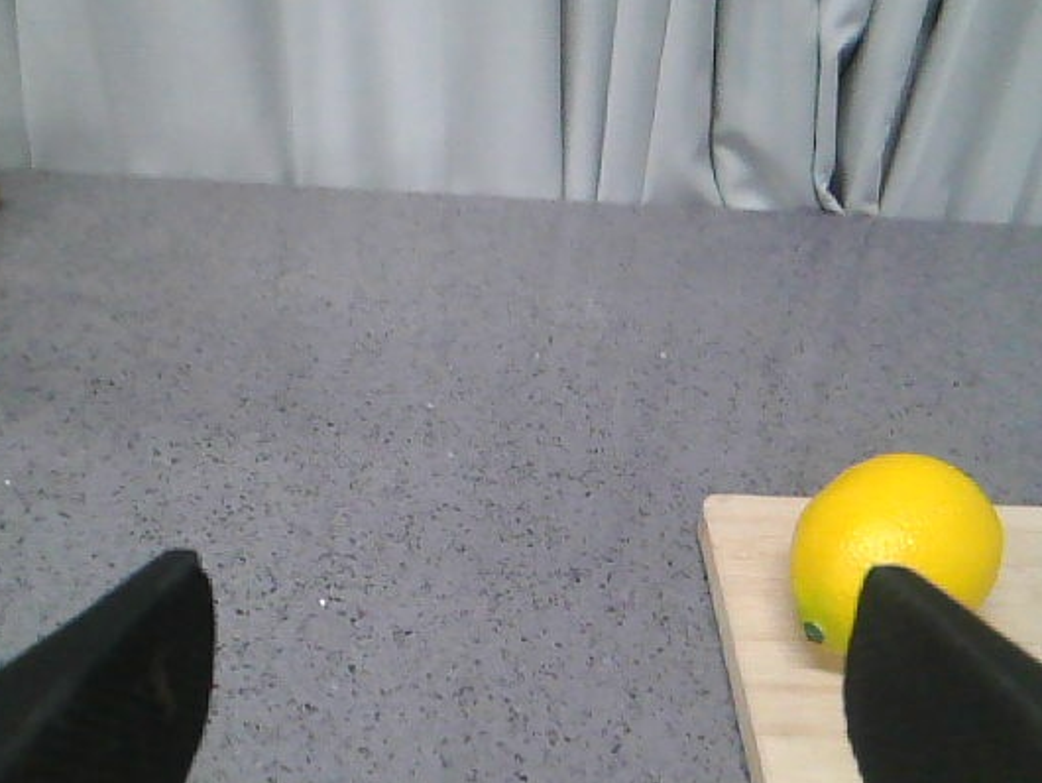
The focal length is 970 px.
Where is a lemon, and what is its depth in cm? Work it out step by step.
Position in the image: (903, 508)
Edges: (792, 578), (994, 507)
Span in the image = √((994 − 792)² + (578 − 507)²) = 214 px
Actual span ≈ 7.6 cm
Distance from the camera = focal length × actual span ÷ span in the image = 970 × 7.6 ÷ 214 = 34.4 cm
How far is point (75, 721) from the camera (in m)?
0.08
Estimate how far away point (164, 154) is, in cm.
68.8
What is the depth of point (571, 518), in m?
0.44
